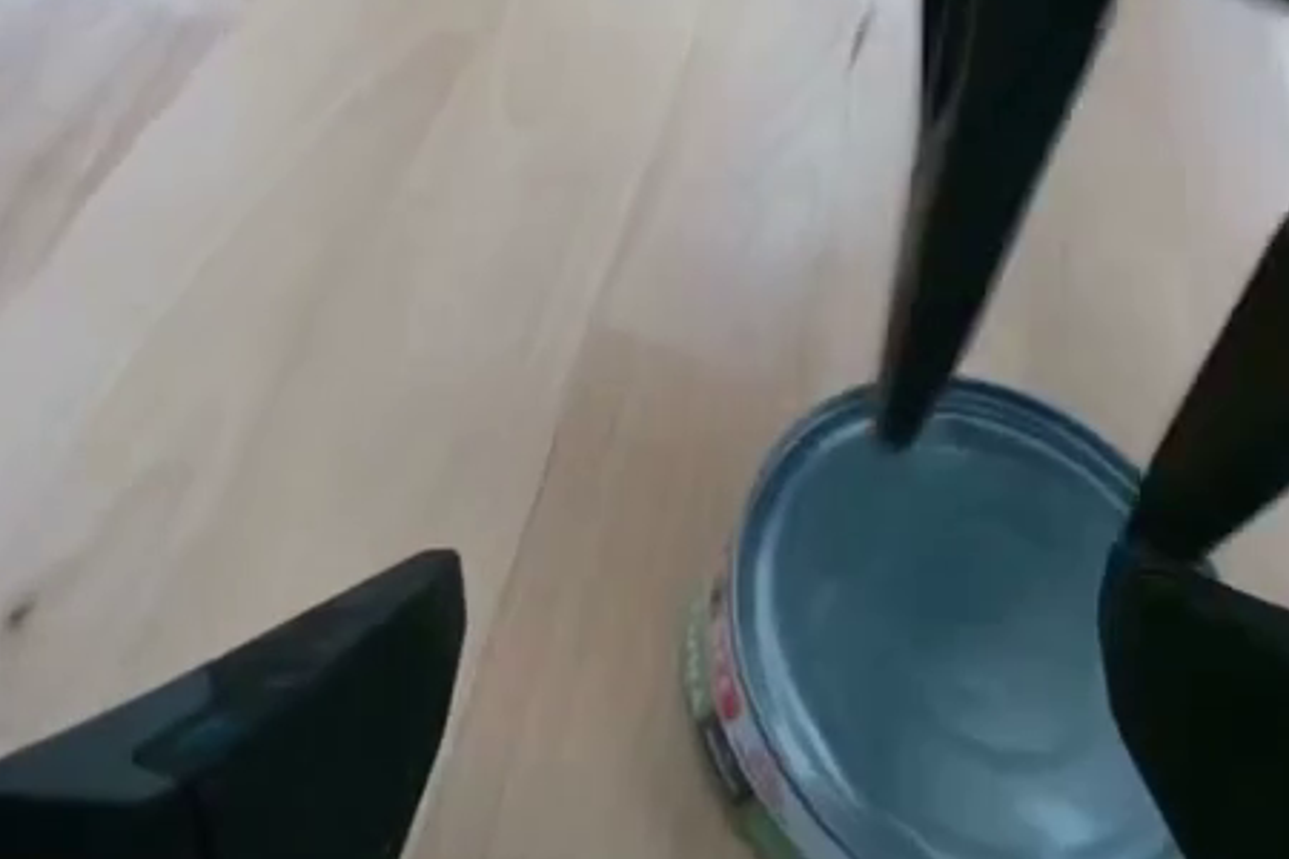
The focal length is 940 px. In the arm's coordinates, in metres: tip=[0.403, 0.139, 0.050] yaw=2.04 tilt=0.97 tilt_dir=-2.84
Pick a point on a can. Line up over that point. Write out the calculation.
Can: at (932, 785)
Where the gripper would land: (724, 662)
Offset right in the picture: about 0.029 m
Offset up in the picture: about -0.014 m
Picture right, in the arm's axes = (cos(yaw), sin(yaw)) = (cos(2.04), sin(2.04)) = (-0.452, 0.892)
Picture up, in the arm's axes = (-sin(yaw), cos(yaw)) = (-0.892, -0.452)
Move = offset right * picture right + offset up * picture up = 0.029 * (-0.452, 0.892) + (-0.014) * (-0.892, -0.452) = (-0.001, 0.032) m
New position = tip + move = (0.403, 0.139) + (-0.001, 0.032) = (0.402, 0.171) m
Length of the move = sqrt((-0.001)^2 + 0.032^2) = 0.032 m
Lined up already (within 0.02 m)? 0.032 >= 0.02, so no
